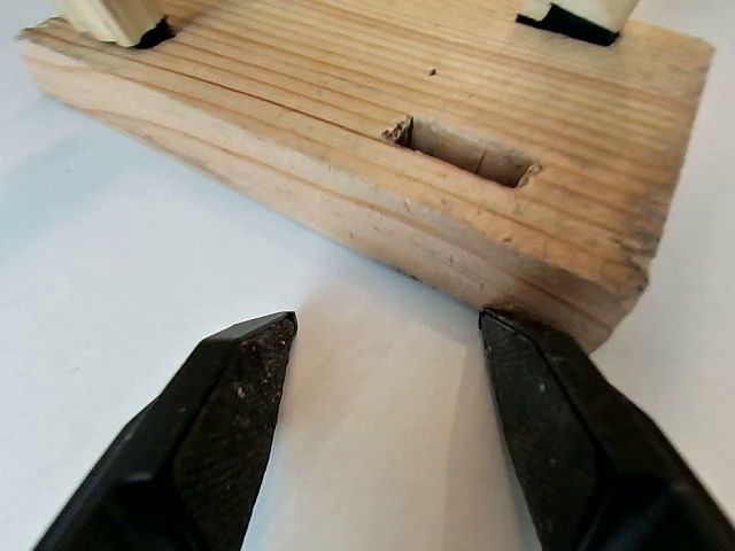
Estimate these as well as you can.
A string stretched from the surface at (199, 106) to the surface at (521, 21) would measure 128 millimetres.
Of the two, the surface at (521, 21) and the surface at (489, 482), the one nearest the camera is the surface at (489, 482).
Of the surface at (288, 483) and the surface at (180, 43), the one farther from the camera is the surface at (180, 43).
